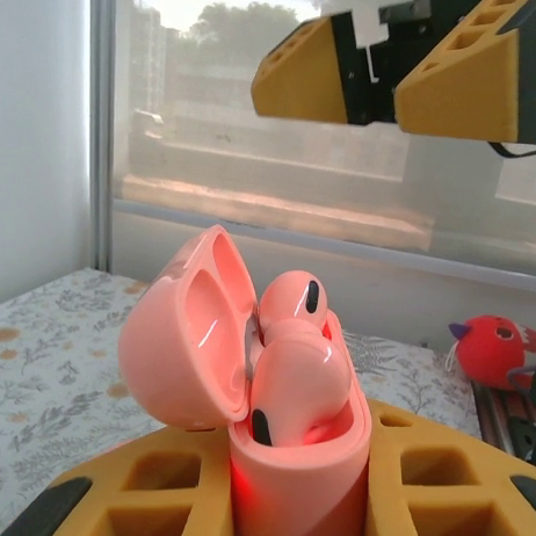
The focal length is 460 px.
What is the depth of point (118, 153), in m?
0.883
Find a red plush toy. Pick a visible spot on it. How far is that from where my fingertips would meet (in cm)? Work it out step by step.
Where the fingertips would meet: pixel (299, 427), depth ≈ 9.3 cm
Red plush toy: pixel (500, 350), depth ≈ 60.0 cm
Ahead = object depth - fingertip depth = 60.0 - 9.3 = 50.7 cm
Right of the fingertips ≈ 27.7 cm
Down from the fingertips ≈ 8.8 cm
Total distance = sqrt(ahead^2 + right^2 + down^2) = sqrt(50.7^2 + 27.7^2 + 8.8^2) = 58.4 cm
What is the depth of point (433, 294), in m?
0.822
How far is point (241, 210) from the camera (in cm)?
86.4
